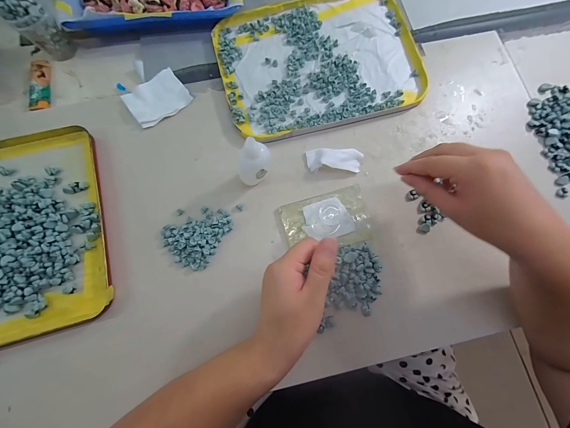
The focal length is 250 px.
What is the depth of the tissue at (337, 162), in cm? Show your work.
Endpoints: (305, 154), (363, 156)
True span ~ 7.5 cm
Span in pixels = sqrt((363 - 305)**2 + (156 - 154)**2) = 58 px
Depth = focal length * true span / span in pixels = 250 * 7.5 / 58 = 32.3 cm
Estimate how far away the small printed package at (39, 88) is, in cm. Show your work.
Endpoints: (41, 59), (39, 110)
True span ~ 6.9 cm
Span in pixels = sqrt((41 - 39)**2 + (110 - 59)**2) = 51 px
Depth = focal length * true span / span in pixels = 250 * 6.9 / 51 = 33.8 cm
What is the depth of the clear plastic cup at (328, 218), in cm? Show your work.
Endpoints: (331, 199), (318, 232)
True span ~ 4.1 cm
Span in pixels = sqrt((331 - 318)**2 + (232 - 199)**2) = 35 px
Depth = focal length * true span / span in pixels = 250 * 4.1 / 35 = 29.3 cm
